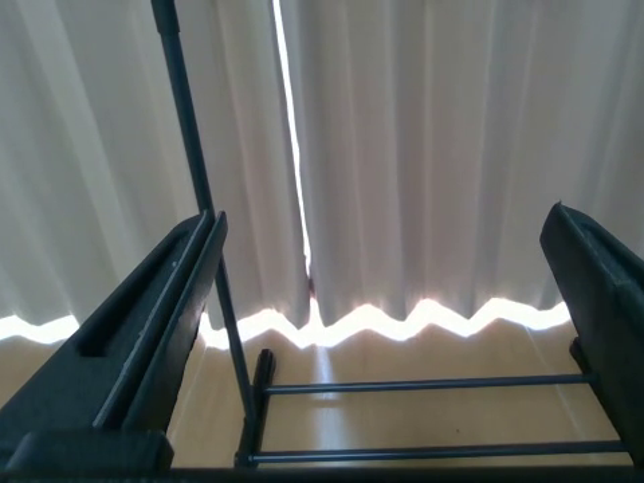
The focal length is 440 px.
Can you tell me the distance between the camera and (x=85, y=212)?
1051 millimetres

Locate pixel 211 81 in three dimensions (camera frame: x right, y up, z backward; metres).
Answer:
(-0.215, 0.315, -0.872)

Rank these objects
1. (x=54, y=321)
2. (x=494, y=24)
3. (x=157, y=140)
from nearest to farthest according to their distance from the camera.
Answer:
(x=494, y=24) < (x=157, y=140) < (x=54, y=321)

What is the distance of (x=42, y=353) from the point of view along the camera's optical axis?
44.10 inches

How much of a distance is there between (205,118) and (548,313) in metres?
0.929

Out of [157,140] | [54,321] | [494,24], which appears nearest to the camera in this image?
[494,24]

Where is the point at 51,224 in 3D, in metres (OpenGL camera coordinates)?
(-0.628, 0.039, -1.059)

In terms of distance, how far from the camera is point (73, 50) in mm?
857

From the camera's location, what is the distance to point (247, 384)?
0.855 meters

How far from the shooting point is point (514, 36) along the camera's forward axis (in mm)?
777

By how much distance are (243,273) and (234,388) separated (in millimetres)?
279

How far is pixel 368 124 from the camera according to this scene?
881 mm

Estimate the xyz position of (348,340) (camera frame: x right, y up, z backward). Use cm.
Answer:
(6.5, -24.1, -107.5)

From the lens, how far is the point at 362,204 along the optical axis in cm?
97.2

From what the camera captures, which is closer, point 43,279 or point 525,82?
point 525,82

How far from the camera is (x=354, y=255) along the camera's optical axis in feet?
3.424

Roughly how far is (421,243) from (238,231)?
0.430 metres

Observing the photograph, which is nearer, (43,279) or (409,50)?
(409,50)

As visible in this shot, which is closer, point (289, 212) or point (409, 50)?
point (409, 50)

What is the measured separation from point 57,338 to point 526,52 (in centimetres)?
127.8

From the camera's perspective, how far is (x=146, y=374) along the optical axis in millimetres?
133

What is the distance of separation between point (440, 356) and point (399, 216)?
0.342 m

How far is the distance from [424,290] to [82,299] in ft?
2.864
